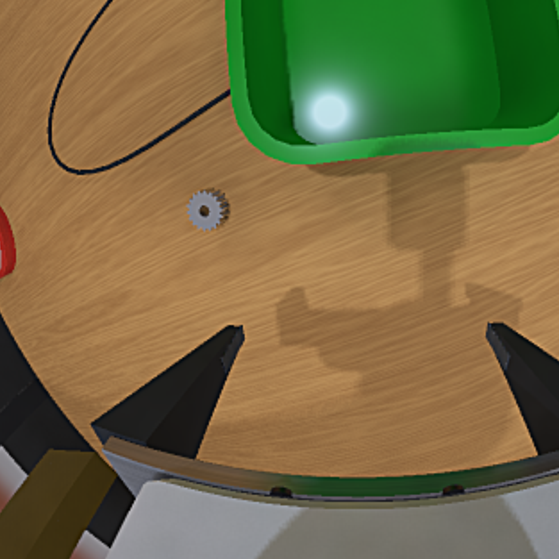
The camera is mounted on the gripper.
The point at (77, 436) sits 1.807 metres from the camera.
Between the point at (229, 411) and the point at (74, 79), the one more in the foreground is the point at (74, 79).
The depth of the point at (177, 324) is 0.298 metres.
The camera depth at the gear seen at (215, 204) is 0.229 metres.
From the lens, the point at (334, 225) is about 0.231 metres away.
The distance between the lens and the point at (83, 292) is 0.317 metres.
